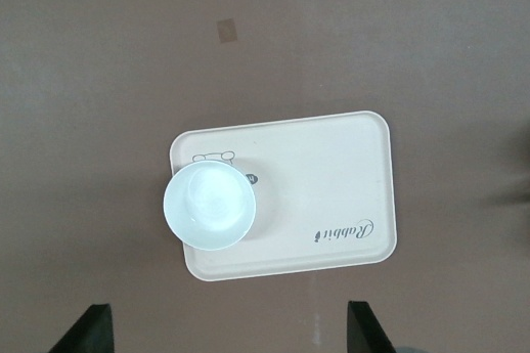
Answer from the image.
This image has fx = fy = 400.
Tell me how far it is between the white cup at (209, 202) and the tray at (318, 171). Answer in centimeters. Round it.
16 cm.

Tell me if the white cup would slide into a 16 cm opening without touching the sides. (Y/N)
Y.

